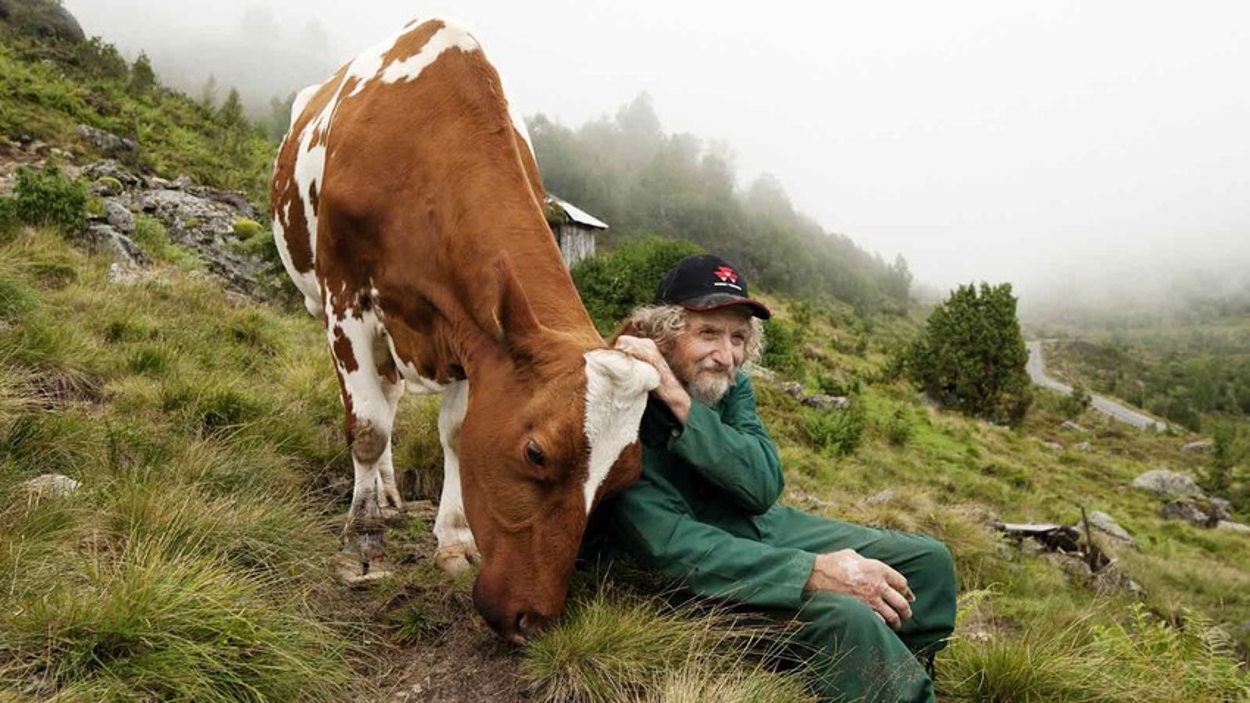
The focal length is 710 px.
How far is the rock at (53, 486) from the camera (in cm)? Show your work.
Opposite edges: (24, 483), (81, 486)
True span ≈ 22.4 cm
Span in the image = √((81 − 24)² + (486 − 483)²) = 57 px
Distance = focal length × true span ÷ span in the image = 710 × 22.4 ÷ 57 = 279.0 cm
